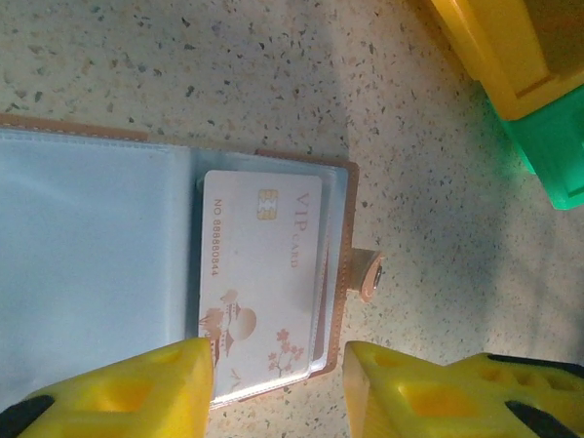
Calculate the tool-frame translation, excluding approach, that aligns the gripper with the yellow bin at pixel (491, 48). right: 3.9 inches, up: 2.6 inches
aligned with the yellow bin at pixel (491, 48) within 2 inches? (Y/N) N
